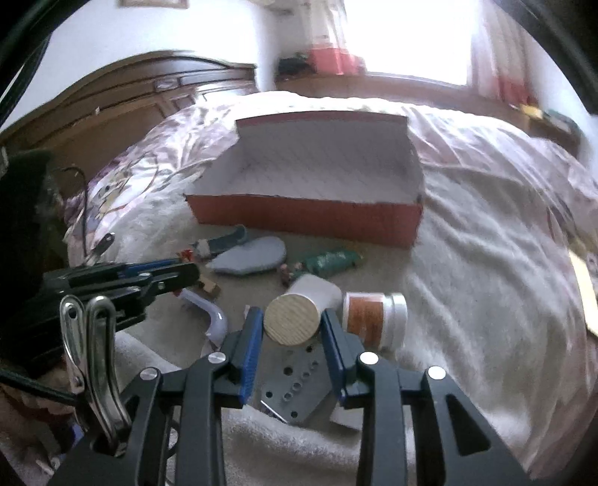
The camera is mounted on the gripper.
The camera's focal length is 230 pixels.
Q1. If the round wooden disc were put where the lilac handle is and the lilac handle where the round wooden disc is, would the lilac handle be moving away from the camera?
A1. no

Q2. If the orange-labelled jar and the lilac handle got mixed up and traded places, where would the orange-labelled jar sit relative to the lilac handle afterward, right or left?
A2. left

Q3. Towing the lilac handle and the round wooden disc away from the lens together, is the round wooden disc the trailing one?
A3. yes

